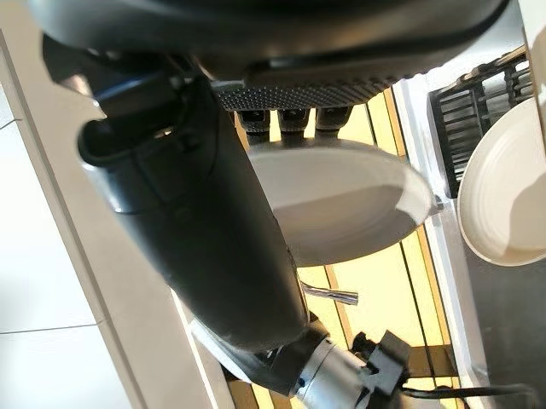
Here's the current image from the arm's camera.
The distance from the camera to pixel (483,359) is 567 mm.
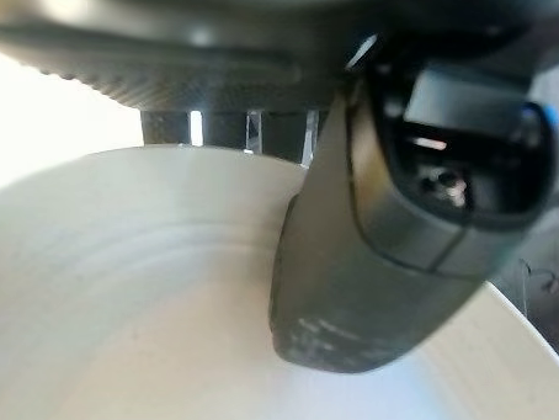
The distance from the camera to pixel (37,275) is 83 mm.
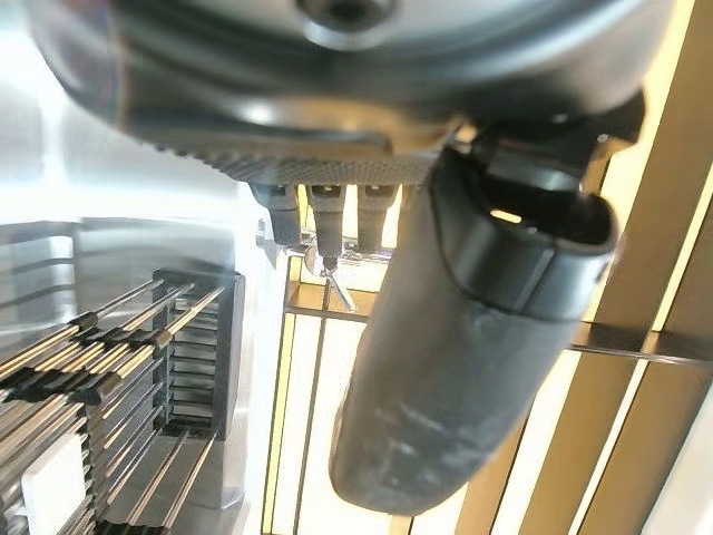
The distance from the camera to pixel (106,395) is 189 mm.
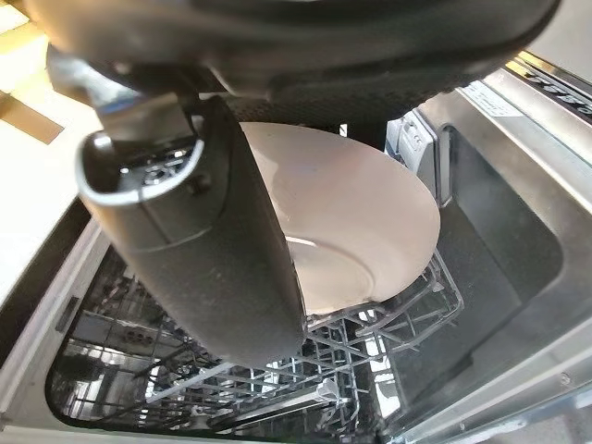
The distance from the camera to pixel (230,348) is 88 mm.
